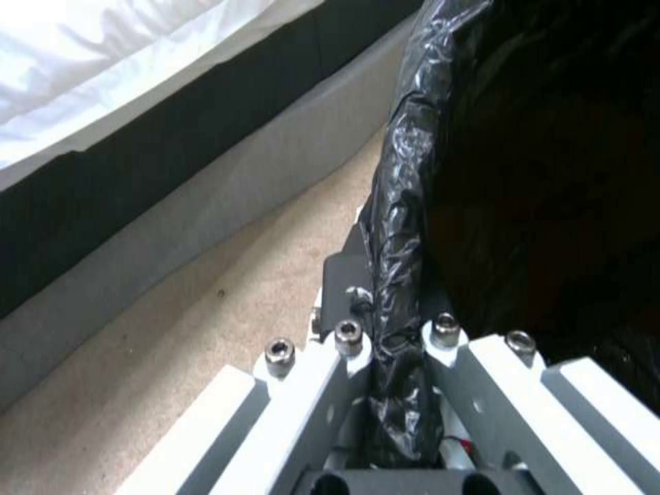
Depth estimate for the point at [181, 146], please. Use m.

The point at [181, 146] sits about 0.599m away.

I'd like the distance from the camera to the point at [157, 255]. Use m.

Around 0.715m.

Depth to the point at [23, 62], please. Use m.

0.367m, roughly.

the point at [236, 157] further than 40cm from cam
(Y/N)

Y

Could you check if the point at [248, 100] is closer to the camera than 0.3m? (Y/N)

N

